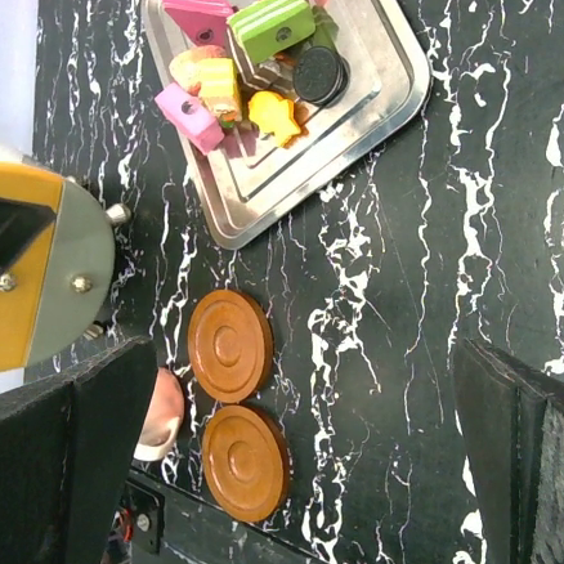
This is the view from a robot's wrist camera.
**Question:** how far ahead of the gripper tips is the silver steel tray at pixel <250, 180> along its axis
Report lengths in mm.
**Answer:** 308 millimetres or so.

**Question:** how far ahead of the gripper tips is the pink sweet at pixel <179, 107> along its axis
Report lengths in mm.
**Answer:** 361 millimetres or so.

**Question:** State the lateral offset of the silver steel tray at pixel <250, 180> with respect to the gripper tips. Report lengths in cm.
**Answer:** Something like 6.3 centimetres to the left.

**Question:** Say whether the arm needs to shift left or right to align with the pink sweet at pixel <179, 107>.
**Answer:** Left, that's it.

